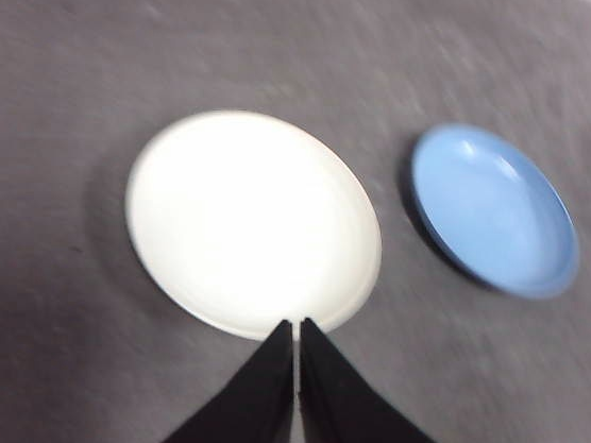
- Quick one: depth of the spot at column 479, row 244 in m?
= 0.483
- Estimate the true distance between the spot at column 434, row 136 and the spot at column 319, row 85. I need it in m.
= 0.135
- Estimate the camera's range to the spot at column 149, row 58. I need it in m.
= 0.441
